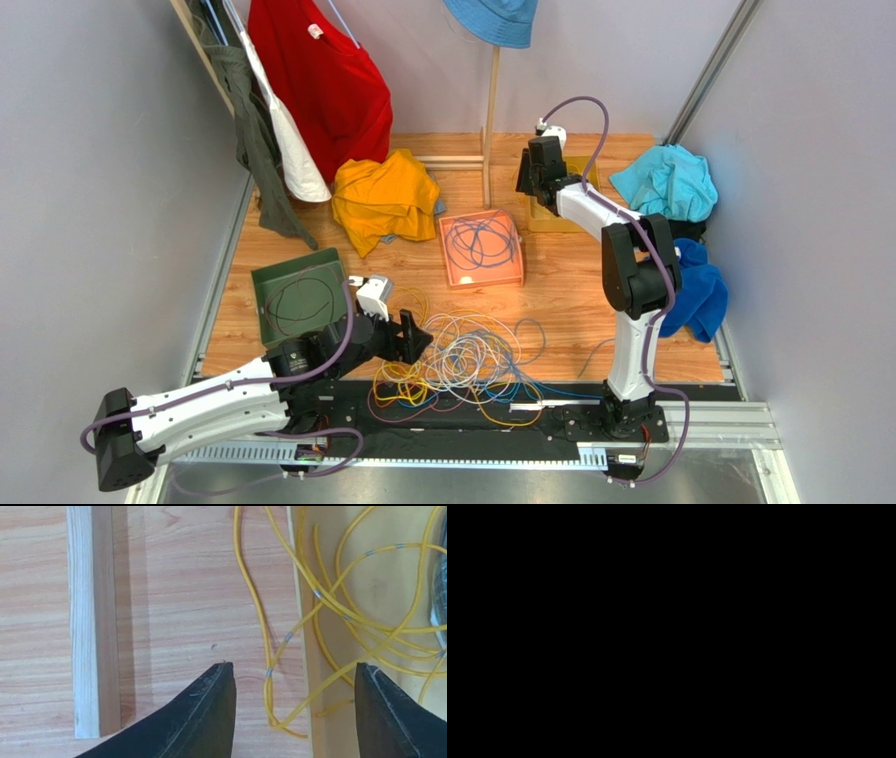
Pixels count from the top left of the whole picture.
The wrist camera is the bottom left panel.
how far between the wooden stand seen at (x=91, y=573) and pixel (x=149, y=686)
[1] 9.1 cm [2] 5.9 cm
2
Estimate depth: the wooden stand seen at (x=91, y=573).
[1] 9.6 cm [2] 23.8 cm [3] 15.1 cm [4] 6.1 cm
2
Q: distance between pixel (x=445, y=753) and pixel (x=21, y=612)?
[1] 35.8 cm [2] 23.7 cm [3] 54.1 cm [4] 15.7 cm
2
